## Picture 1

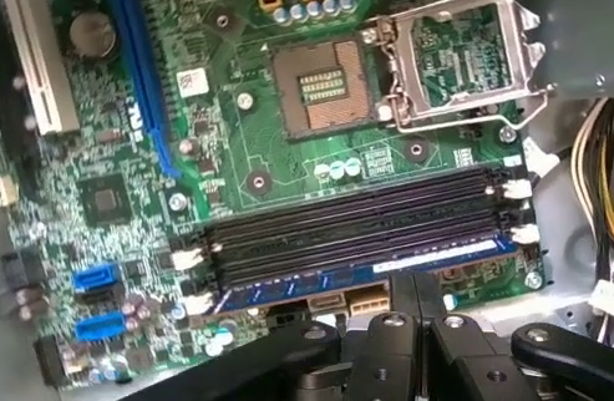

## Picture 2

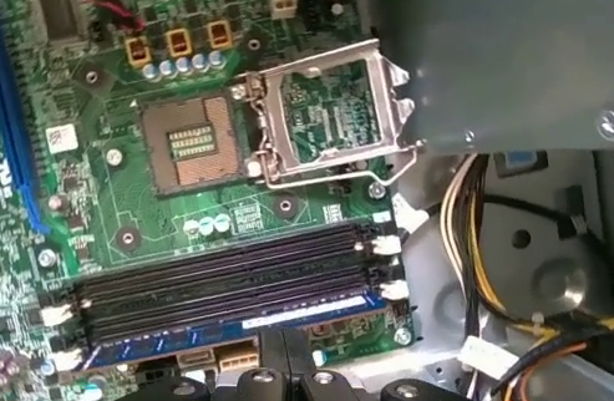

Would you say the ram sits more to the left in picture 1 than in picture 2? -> no
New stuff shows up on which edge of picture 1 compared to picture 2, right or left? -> left
